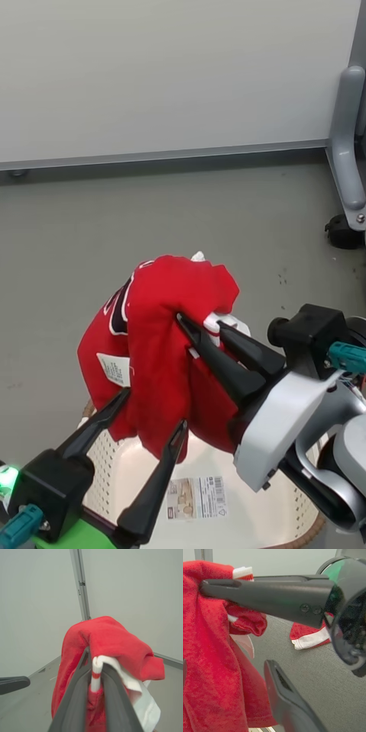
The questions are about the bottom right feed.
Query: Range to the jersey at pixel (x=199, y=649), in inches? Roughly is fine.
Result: Roughly 5 inches.
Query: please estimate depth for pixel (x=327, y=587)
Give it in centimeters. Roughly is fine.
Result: Roughly 13 centimeters.
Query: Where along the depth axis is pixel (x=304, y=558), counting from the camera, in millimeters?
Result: Roughly 1295 millimeters.
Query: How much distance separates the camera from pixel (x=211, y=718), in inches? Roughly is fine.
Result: Roughly 5 inches.
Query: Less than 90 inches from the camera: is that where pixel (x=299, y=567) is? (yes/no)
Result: Yes.
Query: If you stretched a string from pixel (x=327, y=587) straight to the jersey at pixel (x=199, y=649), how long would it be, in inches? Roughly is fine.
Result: Roughly 3 inches.
